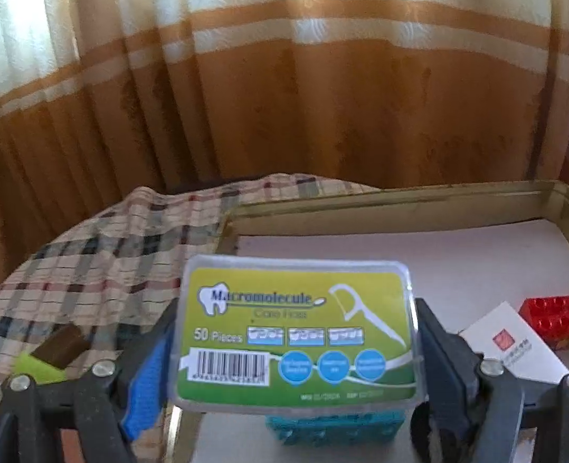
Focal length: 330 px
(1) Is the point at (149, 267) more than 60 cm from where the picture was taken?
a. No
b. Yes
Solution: a
